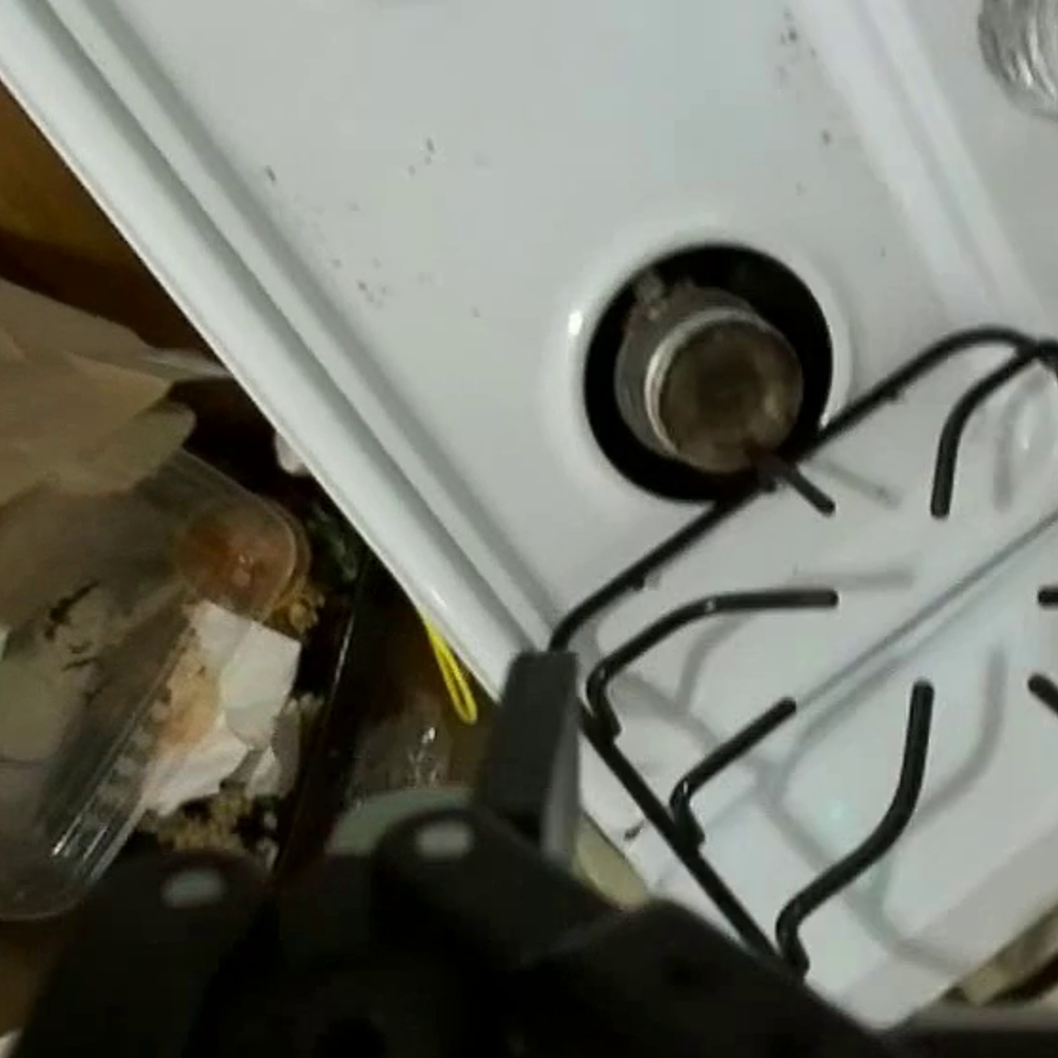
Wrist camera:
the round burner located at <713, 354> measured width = 100 mm
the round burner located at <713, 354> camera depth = 517 mm
